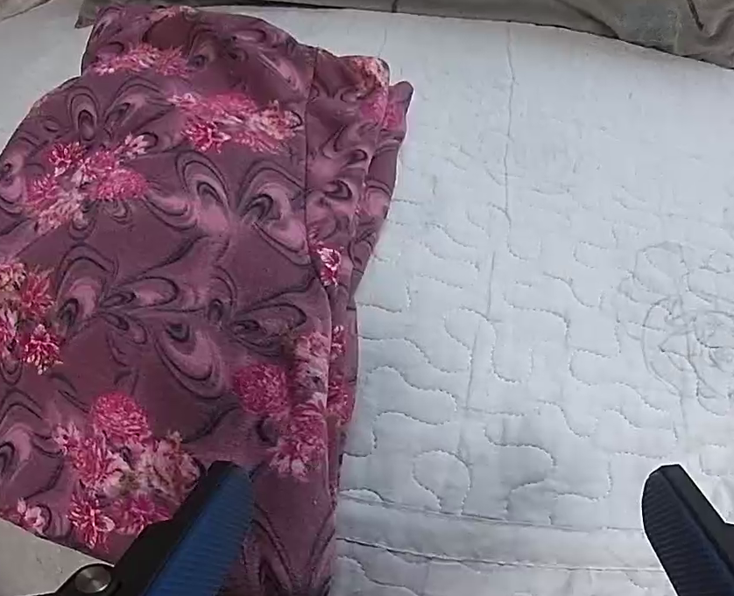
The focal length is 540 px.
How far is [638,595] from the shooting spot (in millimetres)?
149

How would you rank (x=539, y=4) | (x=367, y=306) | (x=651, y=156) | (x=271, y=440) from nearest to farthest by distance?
(x=271, y=440) < (x=367, y=306) < (x=651, y=156) < (x=539, y=4)

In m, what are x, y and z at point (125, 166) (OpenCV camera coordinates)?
(-0.097, -0.052, 0.194)

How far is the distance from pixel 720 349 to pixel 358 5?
1.241 ft

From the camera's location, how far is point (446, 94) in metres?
0.315

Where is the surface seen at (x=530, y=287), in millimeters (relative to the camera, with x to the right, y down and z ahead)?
(71, -5, 227)

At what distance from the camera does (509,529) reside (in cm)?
17.0

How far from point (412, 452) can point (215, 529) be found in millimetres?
106

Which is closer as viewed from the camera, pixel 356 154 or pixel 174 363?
pixel 174 363

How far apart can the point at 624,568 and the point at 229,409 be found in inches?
5.69

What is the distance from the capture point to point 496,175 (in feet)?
0.883

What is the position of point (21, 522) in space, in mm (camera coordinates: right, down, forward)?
(-119, 72, 142)

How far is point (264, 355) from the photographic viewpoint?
0.550ft

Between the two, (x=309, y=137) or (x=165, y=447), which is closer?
(x=165, y=447)

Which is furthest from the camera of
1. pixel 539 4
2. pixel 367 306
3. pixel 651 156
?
pixel 539 4

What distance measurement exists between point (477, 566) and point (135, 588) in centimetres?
12.8

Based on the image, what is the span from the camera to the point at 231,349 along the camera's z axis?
168 mm

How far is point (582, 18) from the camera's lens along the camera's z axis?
0.387m

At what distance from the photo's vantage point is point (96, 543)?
0.469 ft

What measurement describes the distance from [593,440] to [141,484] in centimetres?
16.0

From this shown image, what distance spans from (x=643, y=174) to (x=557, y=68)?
11.8 cm

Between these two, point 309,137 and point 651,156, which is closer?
point 309,137

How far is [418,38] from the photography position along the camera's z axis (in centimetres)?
36.2
